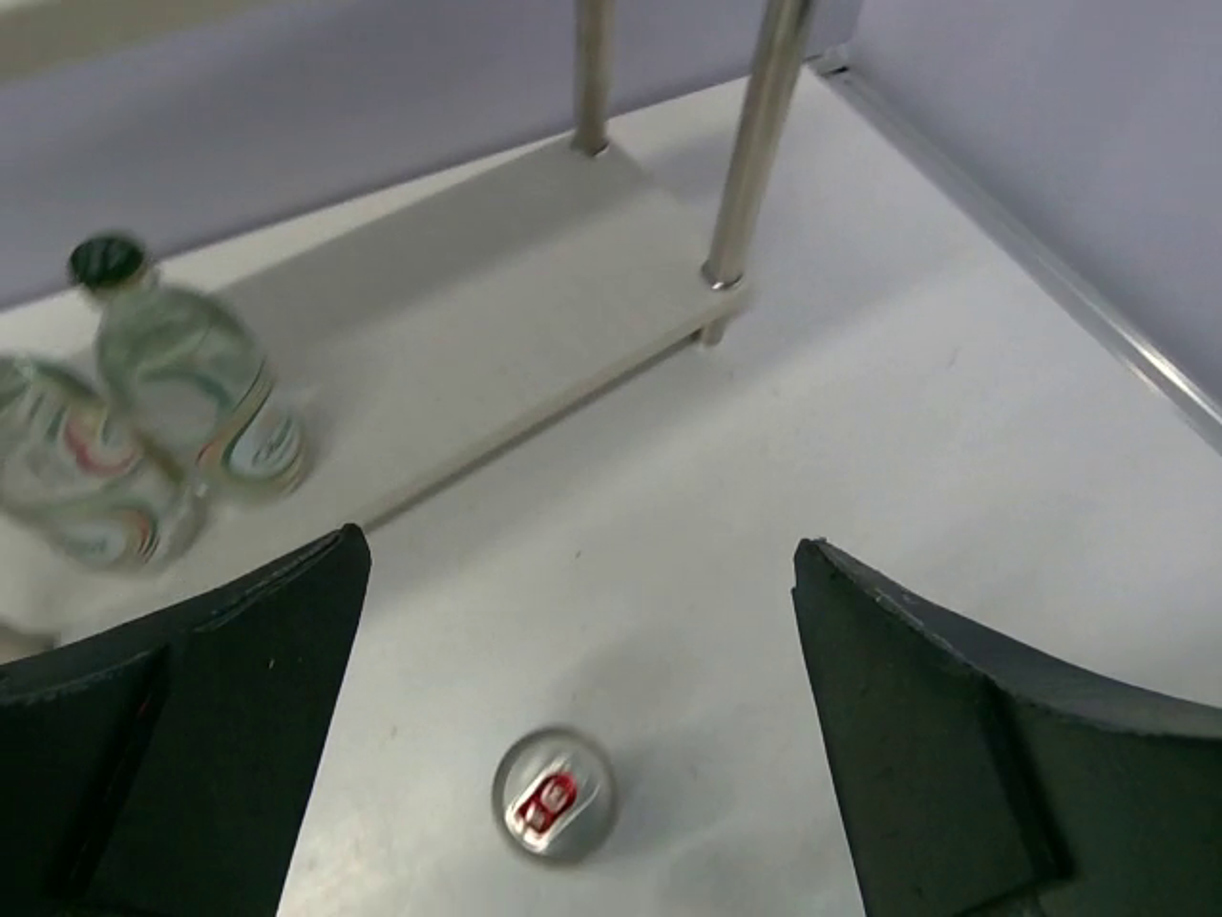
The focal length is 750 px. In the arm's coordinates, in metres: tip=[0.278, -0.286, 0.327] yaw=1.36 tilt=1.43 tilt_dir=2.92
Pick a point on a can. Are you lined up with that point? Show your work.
Can: at (554, 784)
Where the gripper would land, going straight down: (557, 738)
Offset right in the image ≈ 0.000 m
Offset up in the image ≈ -0.017 m
Image right, in the arm's axes = (cos(yaw), sin(yaw)) = (cos(1.36), sin(1.36)) = (0.209, 0.978)
Image up, in the arm's axes = (-sin(yaw), cos(yaw)) = (-0.978, 0.209)
Move = offset right × image right + offset up × image up = 0.000 × (0.209, 0.978) + (-0.017) × (-0.978, 0.209) = (0.017, -0.004) m
Goal = tip + move = (0.278, -0.286) + (0.017, -0.004) = (0.295, -0.290) m
Length of the move = √(0.017² + (-0.004)²) = 0.017 m
Lined up (within 0.02 m)? 0.017 < 0.02, so yes
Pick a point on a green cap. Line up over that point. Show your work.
Green cap: at (104, 262)
Where the gripper would land, going straight down: (557, 738)
Offset right in the image ≈ -0.183 m
Offset up in the image ≈ 0.146 m
Image right, in the arm's axes = (cos(yaw), sin(yaw)) = (cos(1.36), sin(1.36)) = (0.209, 0.978)
Image up, in the arm's axes = (-sin(yaw), cos(yaw)) = (-0.978, 0.209)
Move = offset right × image right + offset up × image up = -0.183 × (0.209, 0.978) + 0.146 × (-0.978, 0.209) = (-0.181, -0.148) m
Goal = tip + move = (0.278, -0.286) + (-0.181, -0.148) = (0.097, -0.434) m
Length of the move = √((-0.181)² + (-0.148)²) = 0.234 m
Lined up already (within 0.02 m)? 0.234 ≥ 0.02, so no
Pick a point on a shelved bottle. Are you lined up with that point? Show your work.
Shelved bottle: at (184, 367)
Where the gripper would land, going straight down: (557, 738)
Offset right in the image ≈ -0.171 m
Offset up in the image ≈ 0.137 m
Image right, in the arm's axes = (cos(yaw), sin(yaw)) = (cos(1.36), sin(1.36)) = (0.209, 0.978)
Image up, in the arm's axes = (-sin(yaw), cos(yaw)) = (-0.978, 0.209)
Move = offset right × image right + offset up × image up = -0.171 × (0.209, 0.978) + 0.137 × (-0.978, 0.209) = (-0.170, -0.139) m
Goal = tip + move = (0.278, -0.286) + (-0.170, -0.139) = (0.108, -0.425) m
Length of the move = √((-0.170)² + (-0.139)²) = 0.220 m
Lined up (within 0.02 m)? 0.220 ≥ 0.02, so no
